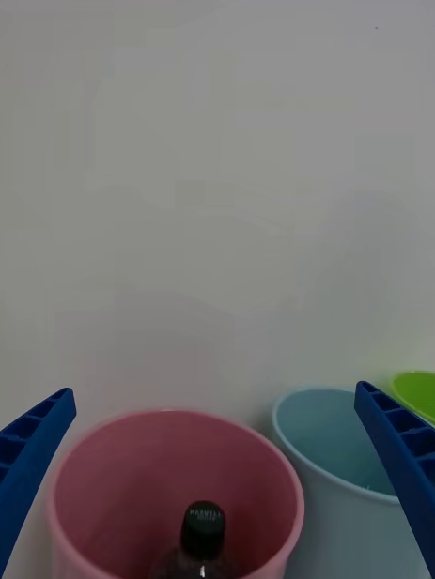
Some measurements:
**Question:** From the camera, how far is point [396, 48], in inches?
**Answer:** 13.6 in

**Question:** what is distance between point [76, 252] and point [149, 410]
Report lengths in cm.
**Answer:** 14.6 cm

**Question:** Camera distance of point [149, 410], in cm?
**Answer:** 31.6 cm

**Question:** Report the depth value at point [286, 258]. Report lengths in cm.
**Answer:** 34.9 cm

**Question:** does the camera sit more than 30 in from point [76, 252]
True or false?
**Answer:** false

